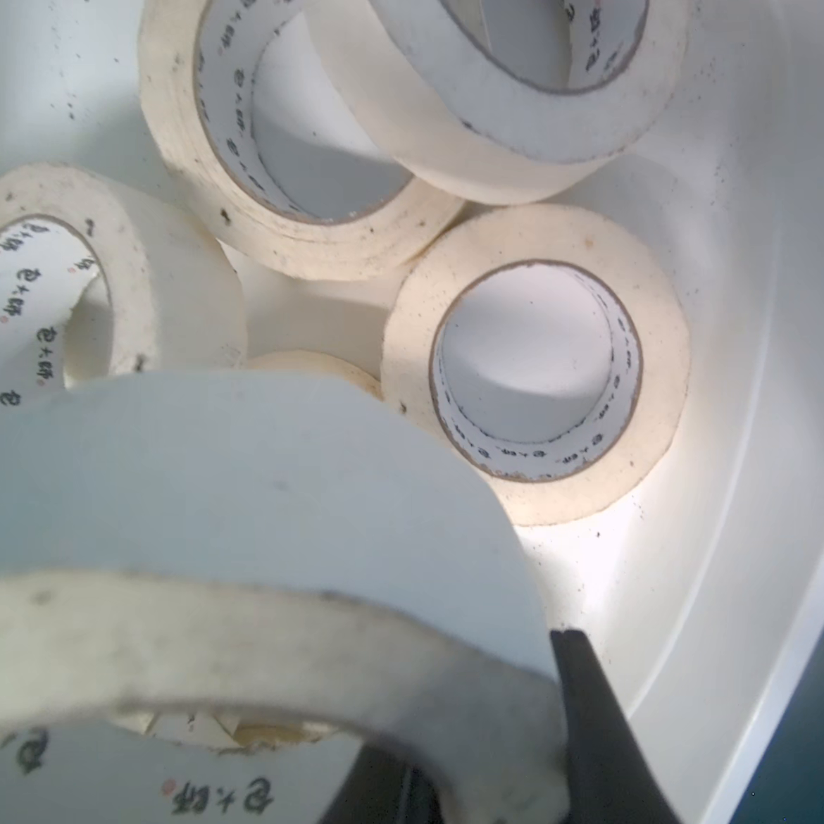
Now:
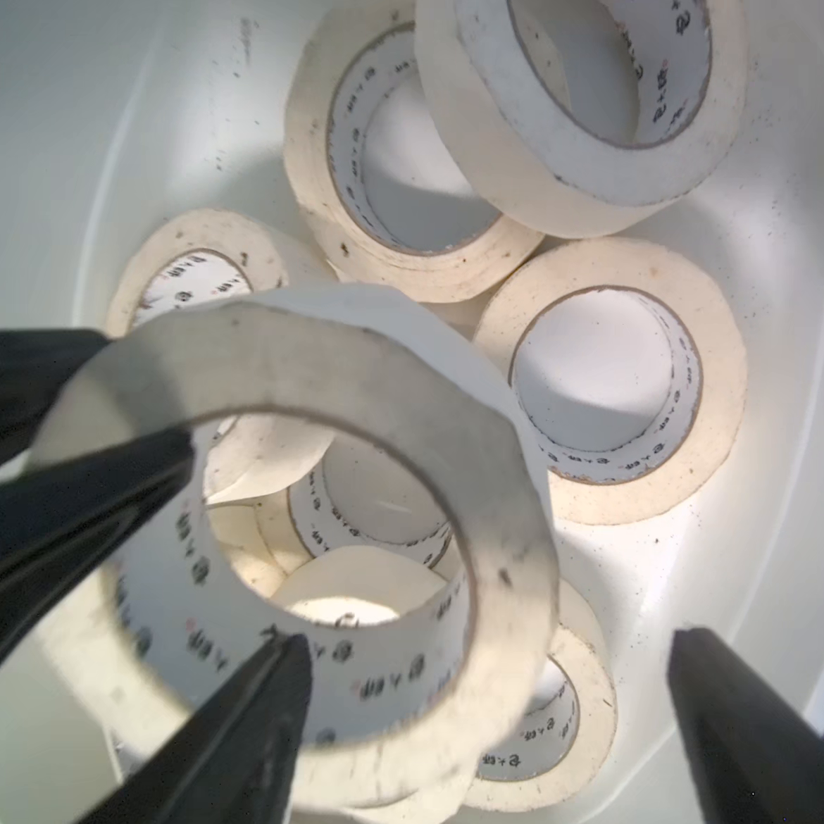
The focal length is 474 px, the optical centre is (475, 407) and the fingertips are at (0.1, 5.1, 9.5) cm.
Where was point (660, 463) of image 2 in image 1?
[599, 456]
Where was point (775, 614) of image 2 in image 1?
[719, 611]
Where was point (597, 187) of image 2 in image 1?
[518, 139]
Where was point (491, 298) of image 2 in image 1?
[406, 275]
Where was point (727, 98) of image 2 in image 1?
[667, 41]
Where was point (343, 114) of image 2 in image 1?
[216, 49]
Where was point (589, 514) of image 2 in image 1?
[524, 514]
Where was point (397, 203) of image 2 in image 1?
[294, 163]
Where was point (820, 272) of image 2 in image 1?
[764, 249]
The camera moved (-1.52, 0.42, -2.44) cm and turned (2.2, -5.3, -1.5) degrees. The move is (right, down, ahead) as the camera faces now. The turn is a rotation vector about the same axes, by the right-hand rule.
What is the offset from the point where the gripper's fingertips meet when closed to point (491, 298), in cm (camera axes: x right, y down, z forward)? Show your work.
Same point in image 1: (406, 275)
Lens distortion: small
Corrected for the turn = (406, 275) rotated by (-2.2, 5.3, 1.5) degrees = (454, 294)
Disparity in x = 454 - 491 = -37 px
Pixels from centre = 454 - 475 = -21 px
Depth = (focal length × move right - pixels from centre × move ahead) / disparity = (474 × (-1.52) - (-21) × (-2.44)) / (-37) = (-720.48 - 51.24) / (-37) = -771.72 / (-37) = 20.9 cm
Right of the camera ≈ 0.7 cm
Down from the camera ≈ -4.4 cm
Offset = (right, down, depth) - fingertips = (0.7, -4.4, 20.9) - (0.1, 5.1, 9.5) = (0.6, -9.5, 11.4) cm
Is that point where the fingertips would close? no
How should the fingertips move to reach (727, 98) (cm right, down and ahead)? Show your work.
Same point in image 1: (667, 41)
Lens distortion: small
Corrected for the turn = (667, 41) rotated by (-2.2, 5.3, 1.5) degrees = (723, 60)
Disparity in y = 60 - 98 = -38 px
Pixels from centre = 60 - 407 = -347 px
Depth = (focal length × move down - pixels from centre × move ahead) / disparity = (474 × 0.42 - (-347) × (-2.44)) / (-38) = (199.08 - 846.68) / (-38) = -647.6 / (-38) = 17.0 cm
Right of the camera ≈ 9.0 cm
Down from the camera ≈ -10.3 cm
Offset = (right, down, depth) - fingertips = (9.0, -10.3, 17.0) - (0.1, 5.1, 9.5) = (8.9, -15.4, 7.5) cm
Is that point where the fingertips would close? no
